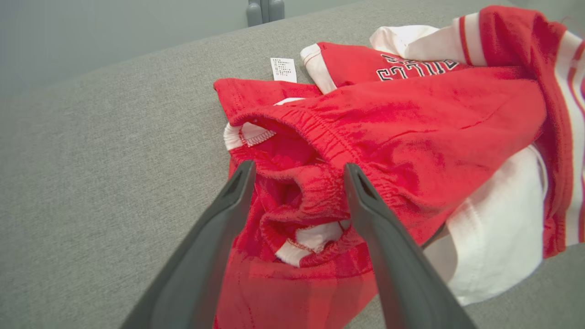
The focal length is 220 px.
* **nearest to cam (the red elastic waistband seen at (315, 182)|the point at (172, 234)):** the red elastic waistband seen at (315, 182)
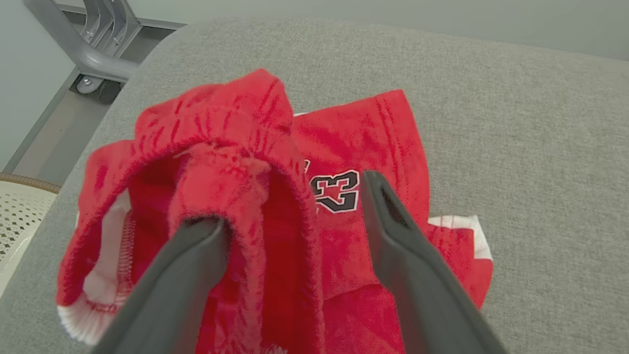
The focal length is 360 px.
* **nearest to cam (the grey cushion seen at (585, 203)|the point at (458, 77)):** the grey cushion seen at (585, 203)
